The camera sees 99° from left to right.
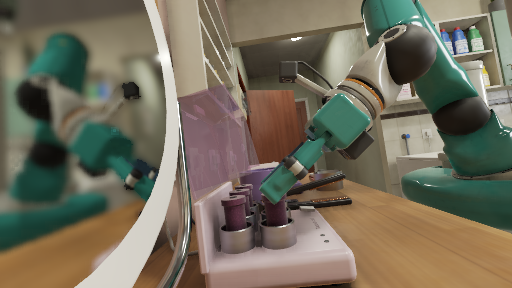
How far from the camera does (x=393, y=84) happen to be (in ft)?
0.904

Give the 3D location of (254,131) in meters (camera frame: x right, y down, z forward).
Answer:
(-0.022, -0.187, 3.311)

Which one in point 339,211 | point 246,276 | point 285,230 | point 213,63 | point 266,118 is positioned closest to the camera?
point 246,276

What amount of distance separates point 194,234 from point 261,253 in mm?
277

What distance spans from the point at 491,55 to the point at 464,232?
238.7 centimetres

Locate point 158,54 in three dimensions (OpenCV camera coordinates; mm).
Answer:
(-60, -55, 136)

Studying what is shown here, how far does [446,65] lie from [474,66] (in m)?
0.400

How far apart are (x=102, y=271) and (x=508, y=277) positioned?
0.348 meters

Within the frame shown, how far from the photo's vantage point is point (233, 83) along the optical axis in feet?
4.351

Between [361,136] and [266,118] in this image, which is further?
[266,118]

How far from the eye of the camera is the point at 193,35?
24.25 inches

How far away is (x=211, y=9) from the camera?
1.011m

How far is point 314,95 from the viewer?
14.409ft

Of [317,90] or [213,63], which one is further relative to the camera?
[213,63]

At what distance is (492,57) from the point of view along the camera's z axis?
5.984 feet

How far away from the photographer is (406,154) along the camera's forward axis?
201.8cm

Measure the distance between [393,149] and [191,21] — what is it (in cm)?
205.5

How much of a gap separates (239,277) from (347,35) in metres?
2.891

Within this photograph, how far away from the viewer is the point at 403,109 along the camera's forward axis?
2.039 meters

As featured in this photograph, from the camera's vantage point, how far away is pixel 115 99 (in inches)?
3.56

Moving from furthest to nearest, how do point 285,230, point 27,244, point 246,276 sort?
point 285,230 → point 246,276 → point 27,244

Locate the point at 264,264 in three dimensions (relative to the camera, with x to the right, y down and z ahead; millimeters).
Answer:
(9, 130, 238)

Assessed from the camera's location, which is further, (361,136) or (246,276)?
(361,136)
